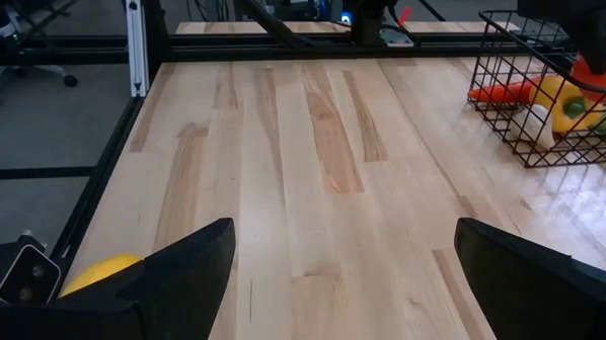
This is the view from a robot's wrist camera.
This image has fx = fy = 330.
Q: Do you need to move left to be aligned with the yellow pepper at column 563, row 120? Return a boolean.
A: False
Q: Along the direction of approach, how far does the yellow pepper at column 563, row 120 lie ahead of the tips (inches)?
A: 12.9
